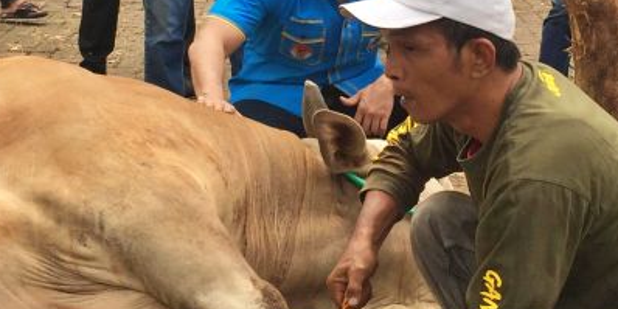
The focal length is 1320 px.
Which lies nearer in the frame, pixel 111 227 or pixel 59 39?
pixel 111 227

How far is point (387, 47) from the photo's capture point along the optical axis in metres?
3.19

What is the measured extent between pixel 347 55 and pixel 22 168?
2043mm

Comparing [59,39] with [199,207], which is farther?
[59,39]

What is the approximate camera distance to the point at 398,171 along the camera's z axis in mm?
3860

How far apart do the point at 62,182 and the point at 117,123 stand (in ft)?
1.11

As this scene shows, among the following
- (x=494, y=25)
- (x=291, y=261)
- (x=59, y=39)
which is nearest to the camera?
(x=494, y=25)

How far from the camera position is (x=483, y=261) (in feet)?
9.58

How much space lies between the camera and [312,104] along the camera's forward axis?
178 inches

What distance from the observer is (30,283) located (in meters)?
3.67

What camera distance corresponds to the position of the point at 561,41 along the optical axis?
708 centimetres

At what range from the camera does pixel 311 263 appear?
4.48m

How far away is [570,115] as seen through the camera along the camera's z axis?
2.99 meters

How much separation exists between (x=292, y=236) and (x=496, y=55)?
1557 millimetres

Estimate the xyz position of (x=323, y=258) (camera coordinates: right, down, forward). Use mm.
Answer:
(50, 354, 4498)

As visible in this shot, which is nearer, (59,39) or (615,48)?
(615,48)

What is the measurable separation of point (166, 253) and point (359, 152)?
1.08 metres

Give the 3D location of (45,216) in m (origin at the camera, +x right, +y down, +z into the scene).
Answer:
(-0.74, 0.18, 3.73)

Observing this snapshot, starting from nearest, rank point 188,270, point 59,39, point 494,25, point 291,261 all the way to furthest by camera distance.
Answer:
point 494,25
point 188,270
point 291,261
point 59,39

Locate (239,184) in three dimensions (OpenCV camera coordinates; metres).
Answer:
(-0.23, 0.10, 4.33)

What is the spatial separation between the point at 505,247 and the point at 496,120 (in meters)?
0.37

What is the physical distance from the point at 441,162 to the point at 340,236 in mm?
840

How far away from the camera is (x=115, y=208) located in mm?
3714
